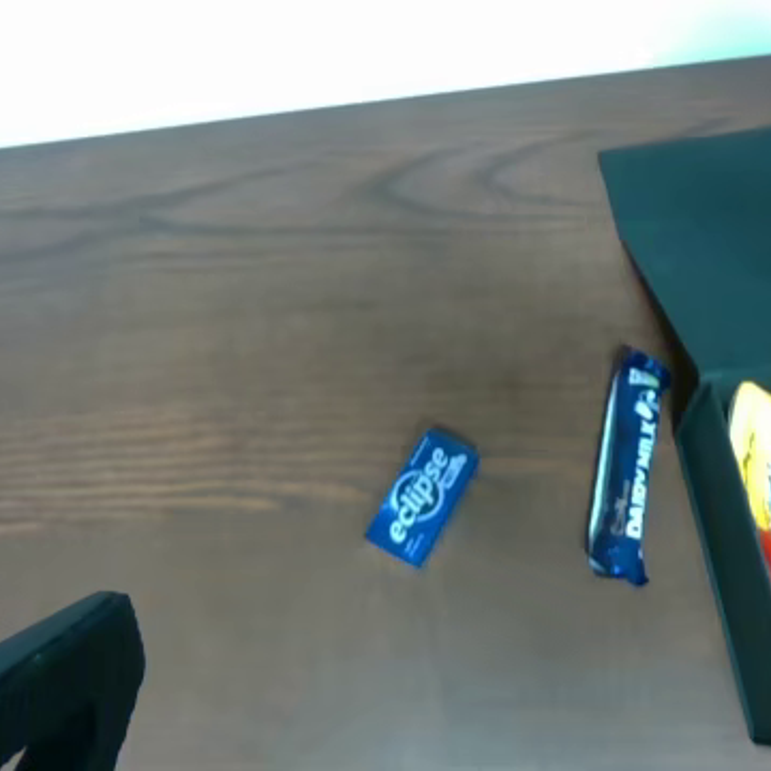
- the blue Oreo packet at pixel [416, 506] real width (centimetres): 3.8
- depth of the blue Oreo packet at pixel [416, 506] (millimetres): 419
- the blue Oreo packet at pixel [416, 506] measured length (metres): 0.079
